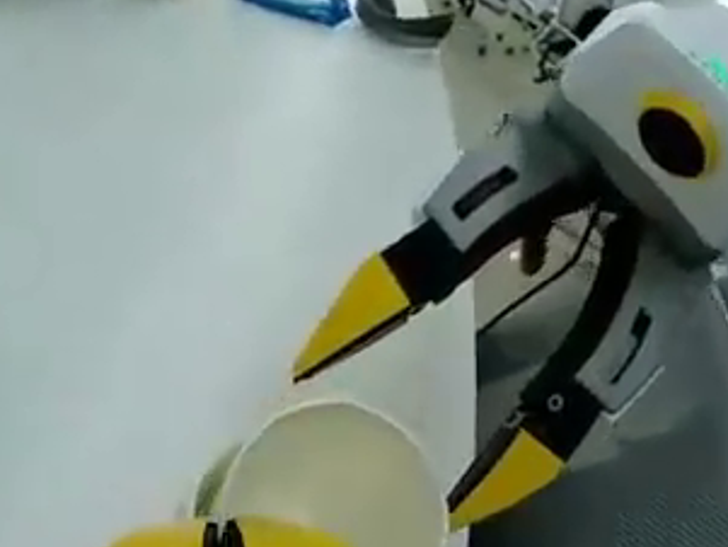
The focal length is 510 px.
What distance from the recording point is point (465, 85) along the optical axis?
9.721ft

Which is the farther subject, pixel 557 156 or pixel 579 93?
pixel 557 156

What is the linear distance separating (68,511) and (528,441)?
214 mm

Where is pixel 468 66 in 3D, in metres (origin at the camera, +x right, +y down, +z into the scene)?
(0.776, -1.370, 3.251)

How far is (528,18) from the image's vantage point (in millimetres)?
3962

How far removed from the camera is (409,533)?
0.512 feet

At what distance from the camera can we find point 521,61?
13.003ft

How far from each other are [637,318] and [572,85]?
0.262 feet

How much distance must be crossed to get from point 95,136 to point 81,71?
0.375 ft

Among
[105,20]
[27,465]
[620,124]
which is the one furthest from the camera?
[105,20]

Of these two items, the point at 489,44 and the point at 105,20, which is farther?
the point at 489,44

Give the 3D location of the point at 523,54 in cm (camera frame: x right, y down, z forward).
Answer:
(152.2, -187.2, 410.4)

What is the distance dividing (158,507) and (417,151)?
1.498 ft

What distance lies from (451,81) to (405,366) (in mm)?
2875

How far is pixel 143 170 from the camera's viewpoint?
1.221 ft

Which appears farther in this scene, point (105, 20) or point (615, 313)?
point (105, 20)

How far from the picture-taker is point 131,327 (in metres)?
0.286

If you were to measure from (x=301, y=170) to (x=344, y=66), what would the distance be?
26.7cm

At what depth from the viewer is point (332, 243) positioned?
0.410 meters

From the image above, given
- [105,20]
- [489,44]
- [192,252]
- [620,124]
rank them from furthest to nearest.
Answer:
1. [489,44]
2. [105,20]
3. [192,252]
4. [620,124]

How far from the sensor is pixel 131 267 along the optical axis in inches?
12.31

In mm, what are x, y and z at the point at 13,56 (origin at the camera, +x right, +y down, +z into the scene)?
(-342, -231, 399)

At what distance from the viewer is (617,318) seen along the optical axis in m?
0.165
